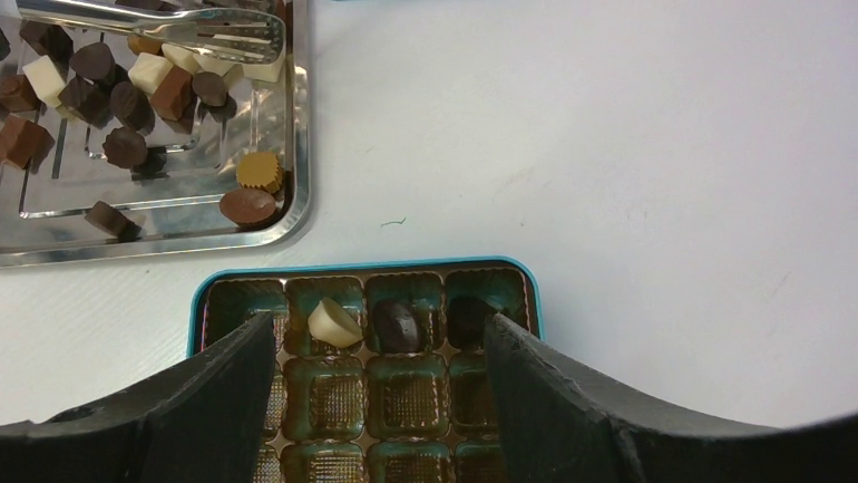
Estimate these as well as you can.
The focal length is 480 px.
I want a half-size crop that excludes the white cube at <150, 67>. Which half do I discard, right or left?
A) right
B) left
B
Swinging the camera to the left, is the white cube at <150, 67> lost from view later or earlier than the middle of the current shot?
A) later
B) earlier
A
